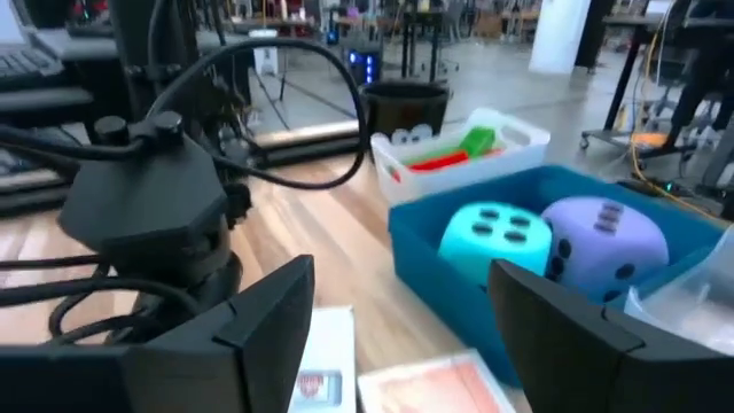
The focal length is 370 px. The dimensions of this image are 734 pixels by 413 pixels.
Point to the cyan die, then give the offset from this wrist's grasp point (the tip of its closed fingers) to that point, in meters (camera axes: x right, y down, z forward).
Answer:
(494, 240), offset (0.087, 0.006, 0.176)

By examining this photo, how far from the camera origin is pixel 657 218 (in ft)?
1.213

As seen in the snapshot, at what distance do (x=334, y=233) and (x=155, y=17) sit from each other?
27.6cm

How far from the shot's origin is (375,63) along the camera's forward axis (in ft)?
17.116

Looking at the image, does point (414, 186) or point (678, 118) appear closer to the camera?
point (414, 186)

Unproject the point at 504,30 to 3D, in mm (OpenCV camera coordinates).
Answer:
(2293, -2978, 6215)

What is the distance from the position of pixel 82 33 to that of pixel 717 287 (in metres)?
1.333

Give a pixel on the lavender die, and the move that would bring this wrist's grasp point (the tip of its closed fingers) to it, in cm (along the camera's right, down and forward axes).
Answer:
(606,239), offset (17.7, 0.6, 18.2)

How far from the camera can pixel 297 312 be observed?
0.088 m

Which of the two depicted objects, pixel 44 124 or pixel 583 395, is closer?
pixel 583 395

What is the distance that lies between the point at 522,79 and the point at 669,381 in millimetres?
6136

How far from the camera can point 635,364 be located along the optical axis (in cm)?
5.5

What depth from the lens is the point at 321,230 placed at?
0.450 metres

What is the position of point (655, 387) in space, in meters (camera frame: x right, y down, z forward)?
(0.041, 0.025, 0.052)

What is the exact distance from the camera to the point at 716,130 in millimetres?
2915

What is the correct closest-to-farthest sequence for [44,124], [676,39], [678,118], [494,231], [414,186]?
[494,231]
[414,186]
[44,124]
[676,39]
[678,118]

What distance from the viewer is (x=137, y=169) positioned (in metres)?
0.171

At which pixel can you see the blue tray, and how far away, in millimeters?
(434,272), 305 millimeters

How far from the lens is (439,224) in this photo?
400mm

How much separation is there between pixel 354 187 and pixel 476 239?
0.289 meters
